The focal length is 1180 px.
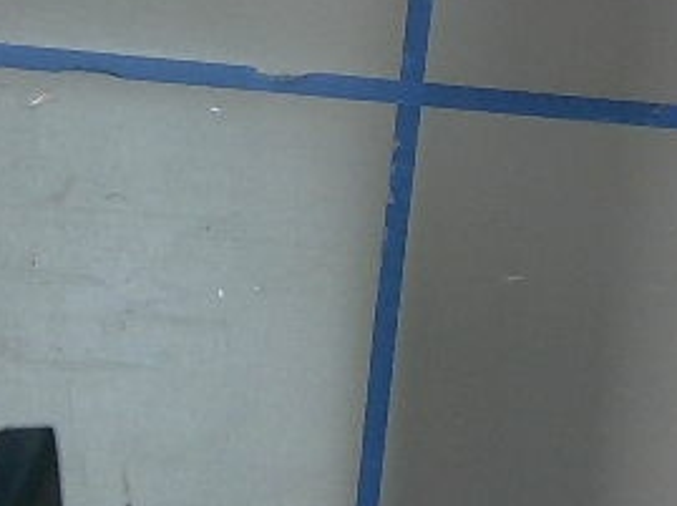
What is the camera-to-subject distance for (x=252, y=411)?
20.10 inches

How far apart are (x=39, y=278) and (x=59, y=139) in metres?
0.060

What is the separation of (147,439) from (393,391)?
0.108m

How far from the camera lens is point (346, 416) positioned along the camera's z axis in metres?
0.510

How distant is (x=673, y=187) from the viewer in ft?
1.597

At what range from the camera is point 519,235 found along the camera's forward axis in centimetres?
49.2

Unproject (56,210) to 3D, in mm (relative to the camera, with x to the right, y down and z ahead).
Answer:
(-118, -18, 493)

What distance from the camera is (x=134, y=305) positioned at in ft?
1.644

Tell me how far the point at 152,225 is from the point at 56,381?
0.264 ft

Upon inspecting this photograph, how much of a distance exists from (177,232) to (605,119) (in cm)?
18.3

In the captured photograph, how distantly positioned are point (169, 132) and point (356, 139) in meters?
0.077

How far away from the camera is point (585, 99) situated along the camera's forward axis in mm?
480

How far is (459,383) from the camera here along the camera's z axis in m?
0.506

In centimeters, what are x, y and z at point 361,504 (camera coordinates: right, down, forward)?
(1.0, 10.8, 51.9)

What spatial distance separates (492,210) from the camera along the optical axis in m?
0.490

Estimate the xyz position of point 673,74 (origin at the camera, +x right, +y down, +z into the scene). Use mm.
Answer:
(136, -73, 477)

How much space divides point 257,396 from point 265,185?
3.61 inches

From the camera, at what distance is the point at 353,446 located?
51.3cm
